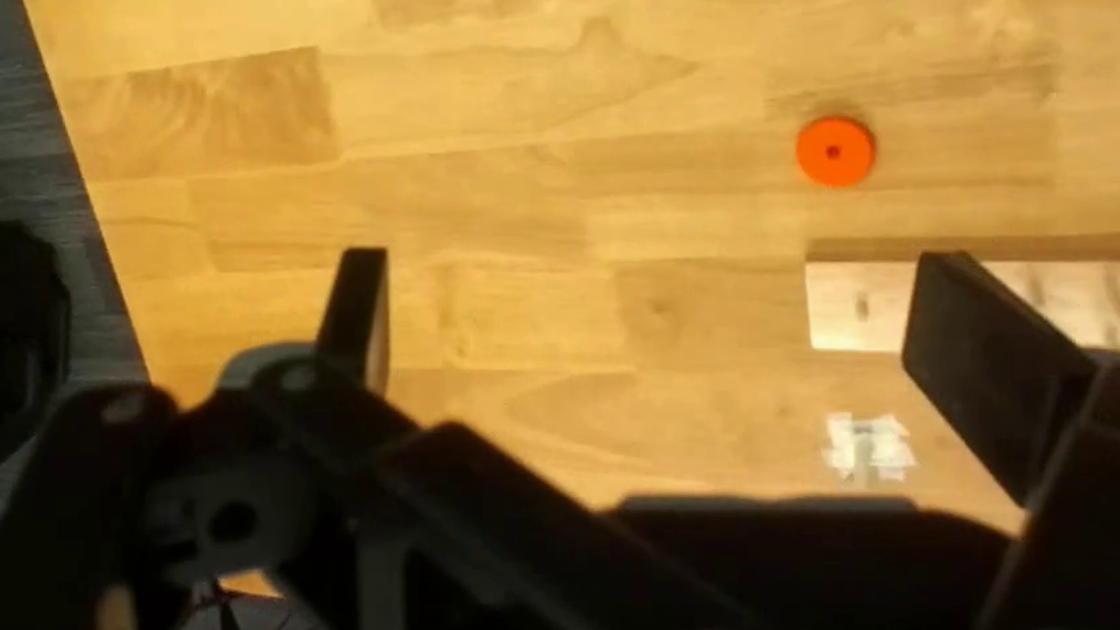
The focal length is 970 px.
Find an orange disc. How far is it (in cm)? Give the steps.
Pixel: (836, 142)
Opposite edges: (835, 117), (835, 186)
Apparent span = 186 - 117 = 69 px
Real span ~ 3.7 cm
Depth = focal length * real span / apparent span = 970 * 3.7 / 69 = 52.0 cm
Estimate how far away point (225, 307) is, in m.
0.719
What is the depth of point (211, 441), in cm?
11.1
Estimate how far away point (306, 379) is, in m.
0.114
